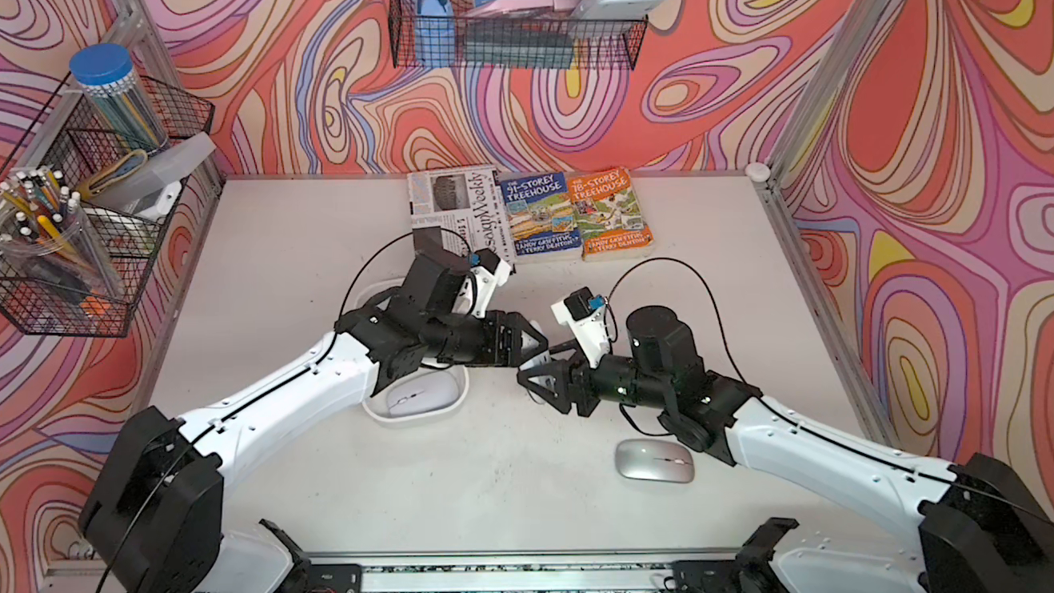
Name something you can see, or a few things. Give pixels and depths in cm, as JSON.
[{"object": "blue treehouse book", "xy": [539, 210], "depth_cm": 113.9}, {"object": "blue lid pencil jar", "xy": [129, 114], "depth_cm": 74.9}, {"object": "orange treehouse book", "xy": [608, 223], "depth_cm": 111.5}]
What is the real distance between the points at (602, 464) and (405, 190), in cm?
61.2
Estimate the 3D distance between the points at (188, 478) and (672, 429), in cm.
47.7
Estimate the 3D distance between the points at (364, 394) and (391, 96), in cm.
69.9
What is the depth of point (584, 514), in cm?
81.8
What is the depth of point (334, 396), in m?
0.532
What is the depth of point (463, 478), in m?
0.851
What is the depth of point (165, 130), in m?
0.811
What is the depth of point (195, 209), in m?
1.199
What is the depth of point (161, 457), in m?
0.469
